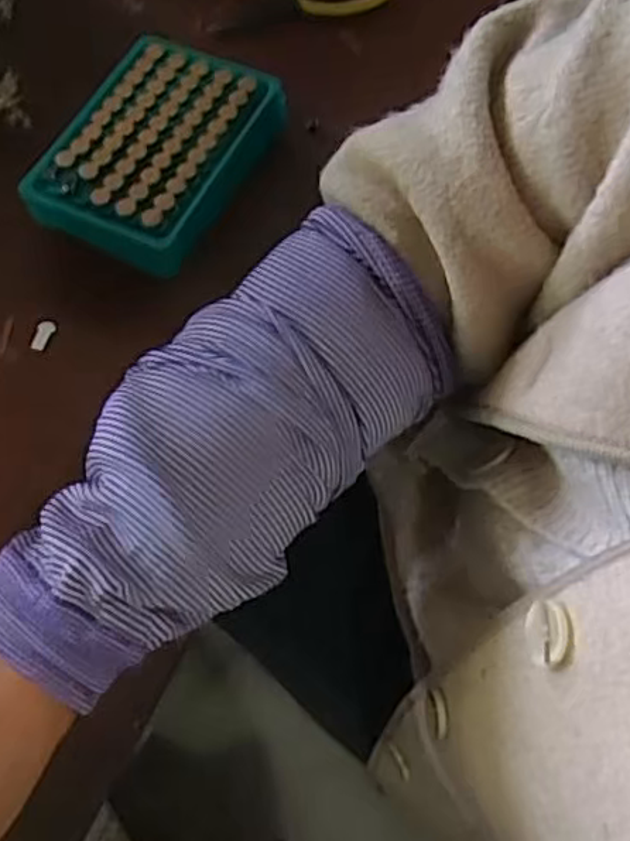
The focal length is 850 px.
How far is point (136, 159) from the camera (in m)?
0.47
